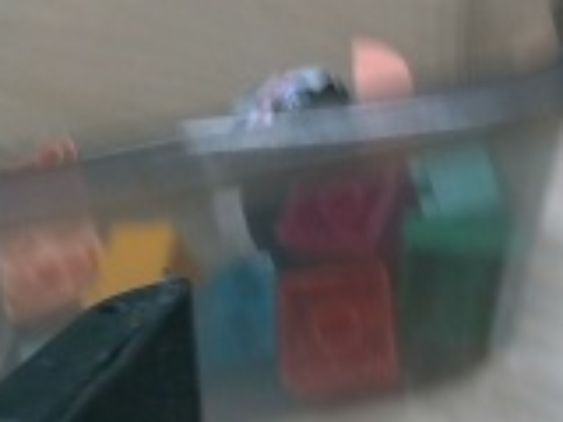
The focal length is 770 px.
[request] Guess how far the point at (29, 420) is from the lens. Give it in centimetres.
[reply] 7 cm
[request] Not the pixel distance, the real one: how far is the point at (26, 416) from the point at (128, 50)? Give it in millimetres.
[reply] 302 mm
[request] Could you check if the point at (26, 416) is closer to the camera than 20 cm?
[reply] yep
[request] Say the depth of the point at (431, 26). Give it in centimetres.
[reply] 28 cm
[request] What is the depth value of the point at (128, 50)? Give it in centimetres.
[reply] 36 cm
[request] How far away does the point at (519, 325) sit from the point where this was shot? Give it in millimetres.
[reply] 232 mm
